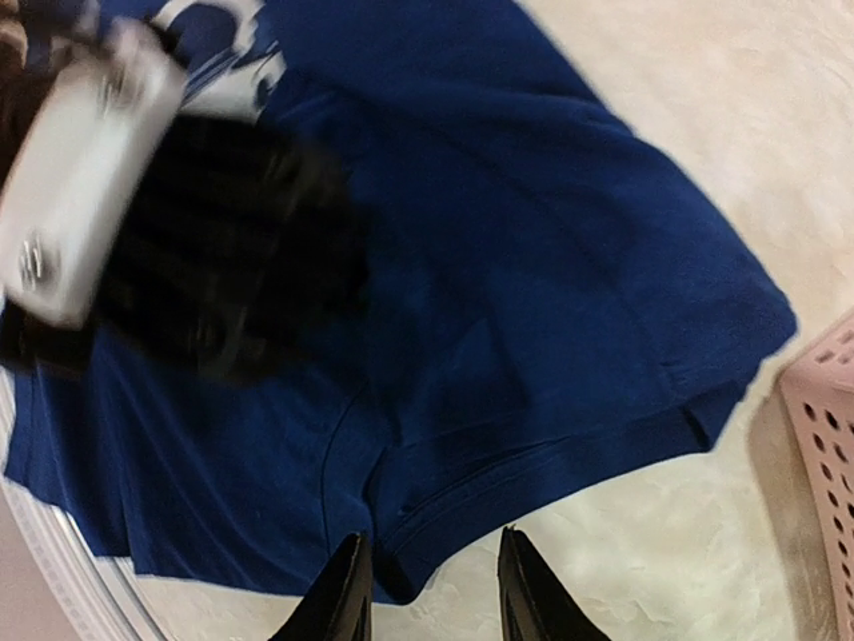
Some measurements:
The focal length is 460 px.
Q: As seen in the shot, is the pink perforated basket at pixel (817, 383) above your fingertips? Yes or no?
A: Yes.
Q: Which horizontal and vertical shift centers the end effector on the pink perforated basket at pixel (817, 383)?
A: 14cm right / 1cm up.
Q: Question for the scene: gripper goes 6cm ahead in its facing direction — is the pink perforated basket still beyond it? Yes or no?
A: No.
